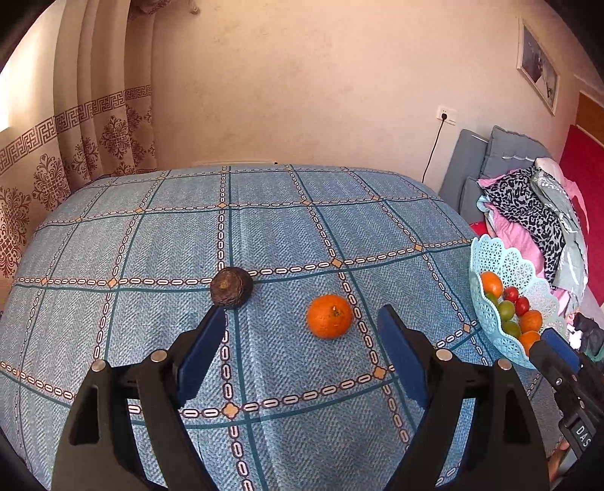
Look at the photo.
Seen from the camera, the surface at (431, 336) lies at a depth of 0.201 m.
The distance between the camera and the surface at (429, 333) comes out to 0.203 m.
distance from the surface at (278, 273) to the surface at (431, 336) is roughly 0.177 m
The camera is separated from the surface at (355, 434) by 0.129 m.
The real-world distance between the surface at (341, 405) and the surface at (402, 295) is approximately 0.139 m.
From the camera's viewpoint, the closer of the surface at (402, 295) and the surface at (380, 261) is the surface at (402, 295).
